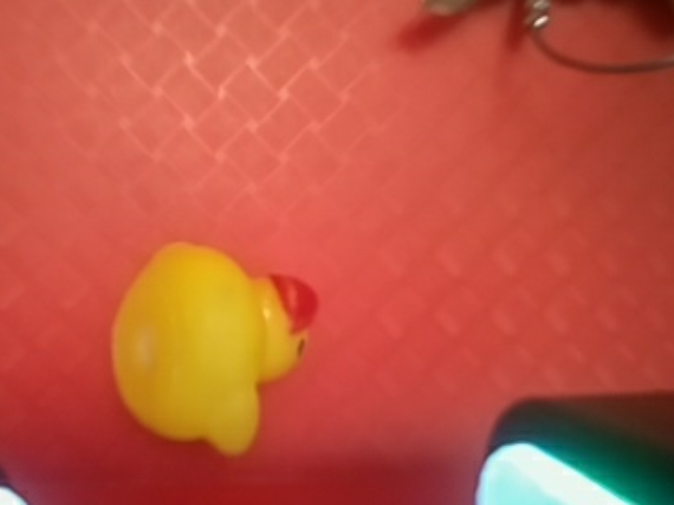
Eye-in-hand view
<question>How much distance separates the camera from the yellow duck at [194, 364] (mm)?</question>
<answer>About 92 millimeters from the camera.</answer>
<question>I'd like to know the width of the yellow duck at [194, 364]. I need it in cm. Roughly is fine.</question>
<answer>I'd estimate 3 centimeters.</answer>
